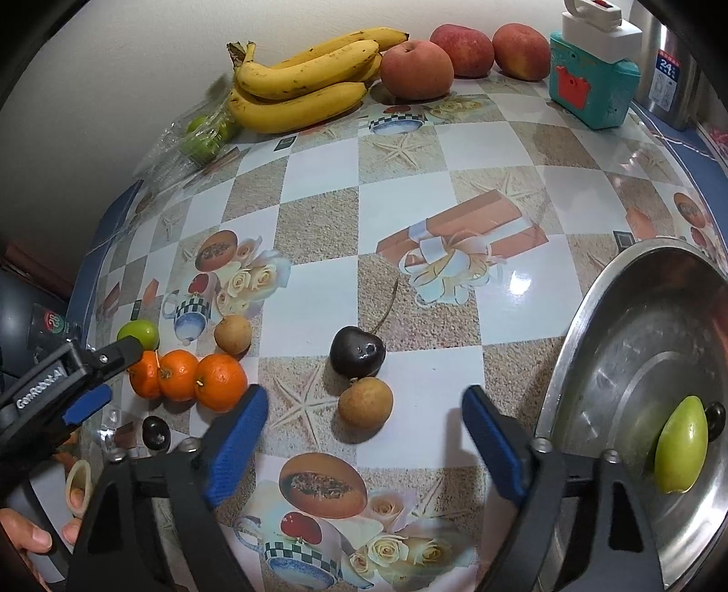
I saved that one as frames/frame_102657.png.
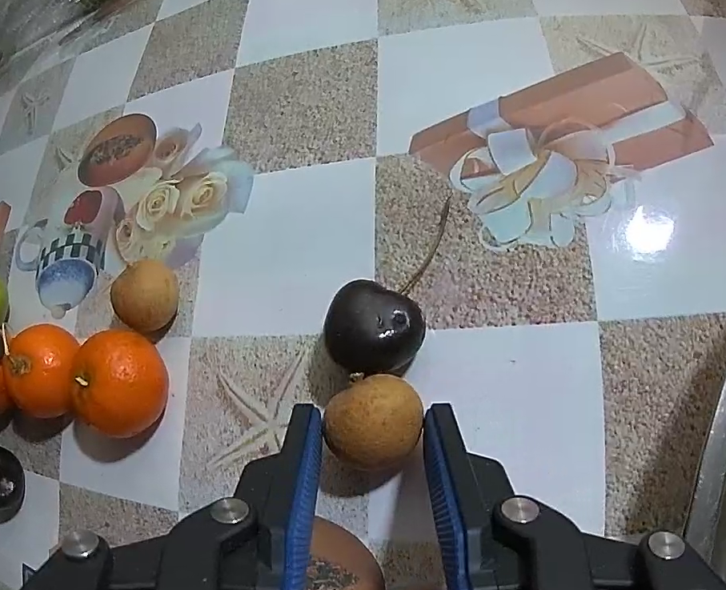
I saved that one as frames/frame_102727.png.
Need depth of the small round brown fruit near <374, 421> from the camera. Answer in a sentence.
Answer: The picture puts the small round brown fruit near <374, 421> at a depth of 11.5 centimetres.
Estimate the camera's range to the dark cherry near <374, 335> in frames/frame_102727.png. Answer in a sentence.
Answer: The dark cherry near <374, 335> in frames/frame_102727.png lies at roughly 12.9 centimetres from the camera.
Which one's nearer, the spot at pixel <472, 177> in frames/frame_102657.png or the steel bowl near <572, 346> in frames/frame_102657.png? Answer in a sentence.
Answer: Between the steel bowl near <572, 346> in frames/frame_102657.png and the spot at pixel <472, 177> in frames/frame_102657.png, the nearer to the camera turns out to be the steel bowl near <572, 346> in frames/frame_102657.png.
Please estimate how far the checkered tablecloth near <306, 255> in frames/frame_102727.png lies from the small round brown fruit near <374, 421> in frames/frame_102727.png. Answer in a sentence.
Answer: A straight line from the checkered tablecloth near <306, 255> in frames/frame_102727.png to the small round brown fruit near <374, 421> in frames/frame_102727.png would be 6.7 centimetres long.
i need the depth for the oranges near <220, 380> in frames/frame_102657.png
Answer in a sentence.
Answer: The camera sees the oranges near <220, 380> in frames/frame_102657.png at a depth of 14.3 centimetres.
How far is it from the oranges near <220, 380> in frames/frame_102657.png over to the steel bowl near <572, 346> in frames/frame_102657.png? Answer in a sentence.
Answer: The segment joining the oranges near <220, 380> in frames/frame_102657.png and the steel bowl near <572, 346> in frames/frame_102657.png has a length of 17.8 centimetres.
